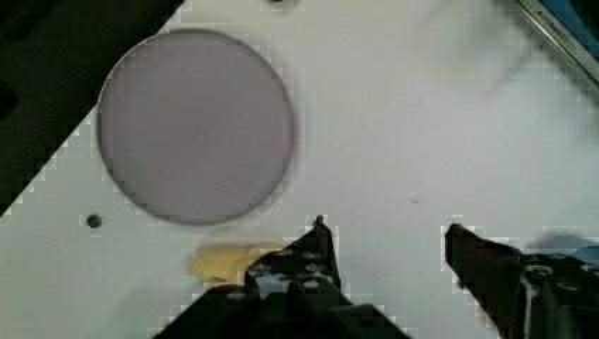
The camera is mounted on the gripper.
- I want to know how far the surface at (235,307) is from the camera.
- The depth is 99mm.
